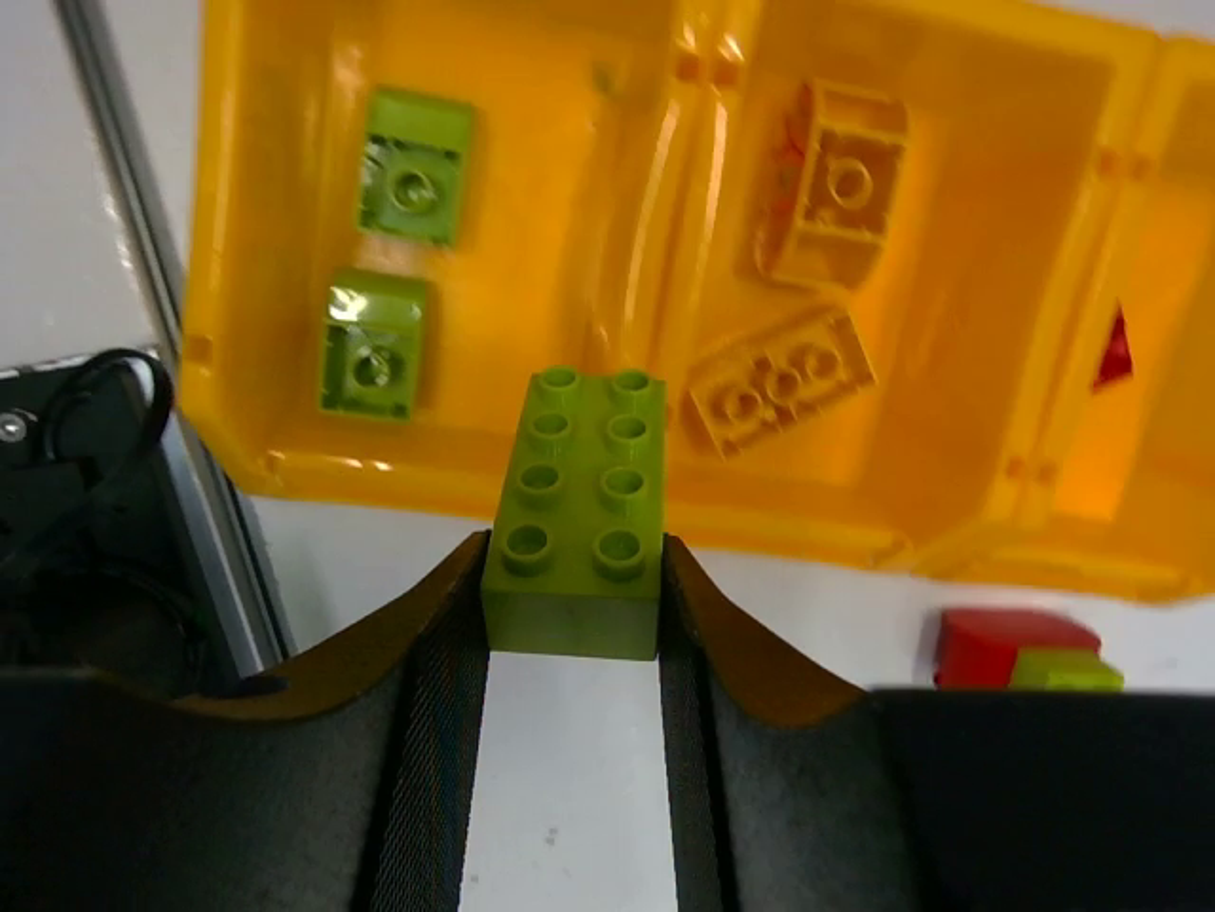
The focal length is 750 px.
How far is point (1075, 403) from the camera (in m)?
0.218
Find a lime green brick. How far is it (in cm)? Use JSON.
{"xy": [572, 580], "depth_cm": 12.6}
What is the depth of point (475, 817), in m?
0.323
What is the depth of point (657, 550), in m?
0.132
